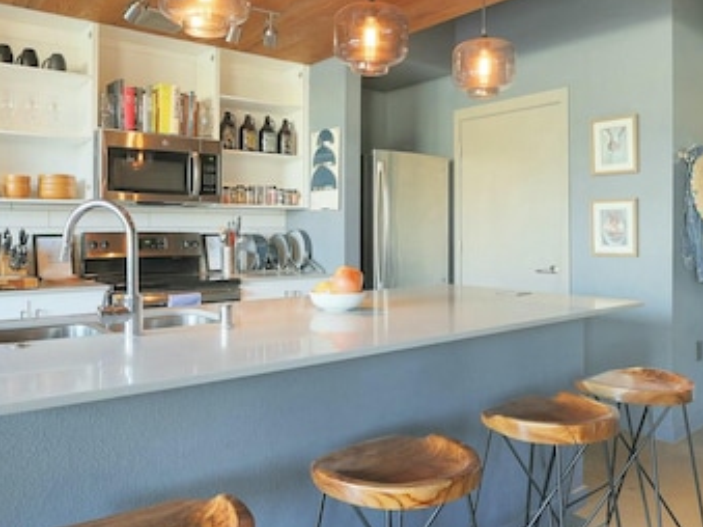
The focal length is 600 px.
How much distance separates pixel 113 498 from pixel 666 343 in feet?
10.4

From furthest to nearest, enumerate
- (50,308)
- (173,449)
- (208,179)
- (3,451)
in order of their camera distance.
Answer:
(208,179)
(50,308)
(173,449)
(3,451)

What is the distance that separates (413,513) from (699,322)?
263cm

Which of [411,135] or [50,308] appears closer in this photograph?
[50,308]

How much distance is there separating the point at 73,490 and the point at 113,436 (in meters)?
0.13

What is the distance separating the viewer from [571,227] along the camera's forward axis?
13.1 feet

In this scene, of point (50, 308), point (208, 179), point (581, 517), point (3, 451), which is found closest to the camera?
point (3, 451)

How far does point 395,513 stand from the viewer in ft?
6.45

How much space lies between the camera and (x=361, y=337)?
5.79ft

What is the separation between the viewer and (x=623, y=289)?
3.74 metres

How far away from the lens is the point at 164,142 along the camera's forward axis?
3.63m

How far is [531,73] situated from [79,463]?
3.82 meters

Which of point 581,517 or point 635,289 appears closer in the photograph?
point 581,517

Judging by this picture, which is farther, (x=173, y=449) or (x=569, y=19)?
(x=569, y=19)

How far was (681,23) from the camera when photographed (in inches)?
138

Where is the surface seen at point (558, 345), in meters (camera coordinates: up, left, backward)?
(-0.35, -0.89, -2.58)

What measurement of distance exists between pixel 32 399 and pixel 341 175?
3200 mm

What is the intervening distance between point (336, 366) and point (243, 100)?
280 centimetres

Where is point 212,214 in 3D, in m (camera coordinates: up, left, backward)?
(0.35, 0.98, -4.29)

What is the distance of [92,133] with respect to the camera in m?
3.52

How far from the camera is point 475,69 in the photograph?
265 cm

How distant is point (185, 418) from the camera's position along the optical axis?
5.10ft

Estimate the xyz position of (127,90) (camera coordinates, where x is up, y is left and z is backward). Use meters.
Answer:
(1.04, 1.33, -3.56)
